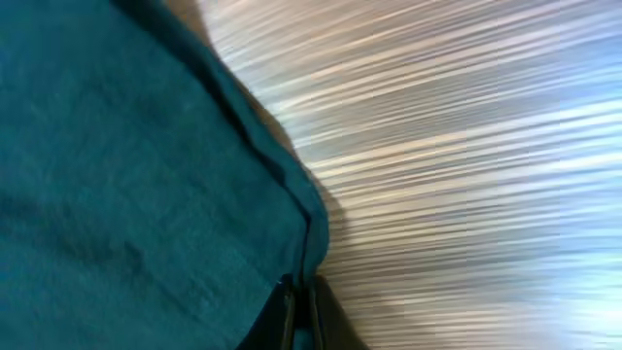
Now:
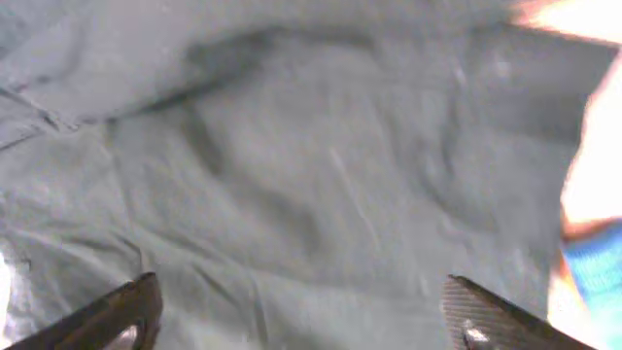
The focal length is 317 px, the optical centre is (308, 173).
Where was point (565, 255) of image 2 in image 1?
out of view
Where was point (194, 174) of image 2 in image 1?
out of view
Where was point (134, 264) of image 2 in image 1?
out of view
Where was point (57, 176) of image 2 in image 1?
out of view
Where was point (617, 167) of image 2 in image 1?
out of view
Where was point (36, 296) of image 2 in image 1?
out of view
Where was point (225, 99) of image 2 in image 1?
out of view
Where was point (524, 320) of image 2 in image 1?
on the gripper
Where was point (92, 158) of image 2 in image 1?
out of view
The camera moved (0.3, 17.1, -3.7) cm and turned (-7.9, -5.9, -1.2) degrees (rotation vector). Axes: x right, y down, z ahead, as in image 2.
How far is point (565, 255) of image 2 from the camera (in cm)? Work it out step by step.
Match in image 1: out of view, so can't triangulate
Depth by eye ≈ 16.1 cm
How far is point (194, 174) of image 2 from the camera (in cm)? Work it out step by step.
Match in image 1: out of view, so can't triangulate
Depth by eye ≈ 22.1 cm
